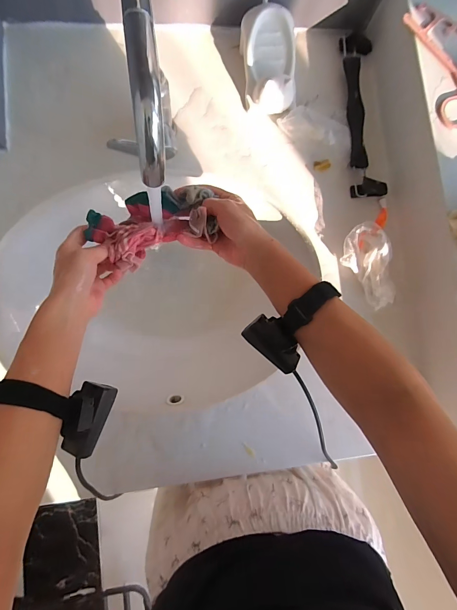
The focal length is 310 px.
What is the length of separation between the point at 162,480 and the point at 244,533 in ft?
0.44

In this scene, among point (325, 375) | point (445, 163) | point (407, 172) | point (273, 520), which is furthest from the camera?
point (407, 172)

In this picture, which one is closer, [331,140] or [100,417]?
[100,417]

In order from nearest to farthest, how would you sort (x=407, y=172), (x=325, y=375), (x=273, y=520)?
(x=325, y=375), (x=273, y=520), (x=407, y=172)

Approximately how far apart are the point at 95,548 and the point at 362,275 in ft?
4.25

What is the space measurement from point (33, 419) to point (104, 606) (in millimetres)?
1201

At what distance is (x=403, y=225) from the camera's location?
1.601ft

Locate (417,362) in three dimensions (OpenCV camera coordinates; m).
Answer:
(0.283, 0.086, 0.465)

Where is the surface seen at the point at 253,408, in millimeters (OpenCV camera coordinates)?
(36, 149, 448)

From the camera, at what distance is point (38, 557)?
110.6 centimetres

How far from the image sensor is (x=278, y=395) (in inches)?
17.83

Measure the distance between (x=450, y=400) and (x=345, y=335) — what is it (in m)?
0.24

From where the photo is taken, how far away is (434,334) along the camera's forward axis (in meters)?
0.43

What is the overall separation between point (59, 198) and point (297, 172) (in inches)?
14.62

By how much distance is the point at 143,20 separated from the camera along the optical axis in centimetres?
24.3

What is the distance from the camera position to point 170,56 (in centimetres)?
49.5

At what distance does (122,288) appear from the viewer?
0.55 m

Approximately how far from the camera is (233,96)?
1.667ft

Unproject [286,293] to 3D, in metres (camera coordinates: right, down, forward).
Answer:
(0.064, -0.012, 0.343)

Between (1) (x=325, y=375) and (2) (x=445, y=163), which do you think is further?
(2) (x=445, y=163)

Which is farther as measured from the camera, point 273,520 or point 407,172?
point 407,172

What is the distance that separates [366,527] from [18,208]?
0.63 metres

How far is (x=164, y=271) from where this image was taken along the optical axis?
57.8cm
